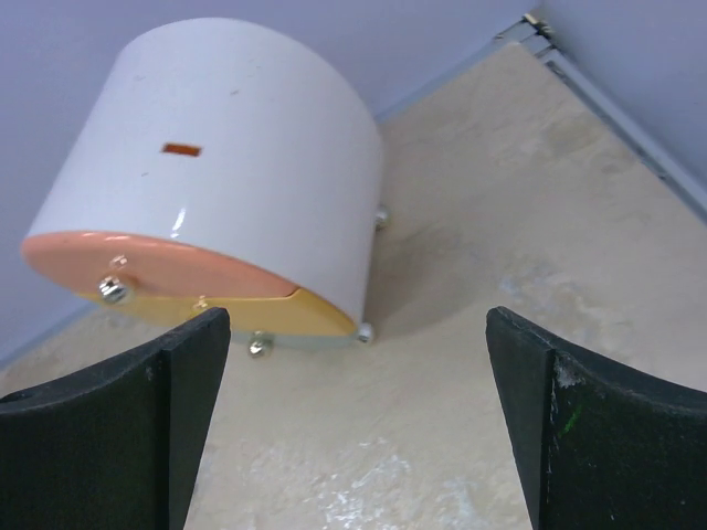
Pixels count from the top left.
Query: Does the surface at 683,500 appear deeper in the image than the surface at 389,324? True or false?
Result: False
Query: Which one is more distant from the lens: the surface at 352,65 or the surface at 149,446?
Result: The surface at 352,65 lies farther out.
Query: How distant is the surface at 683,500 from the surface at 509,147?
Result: Around 16.3 in, point to point.
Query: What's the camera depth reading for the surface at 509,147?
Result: 17.0 in, roughly.
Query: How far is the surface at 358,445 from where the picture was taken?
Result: Close to 15.1 in.
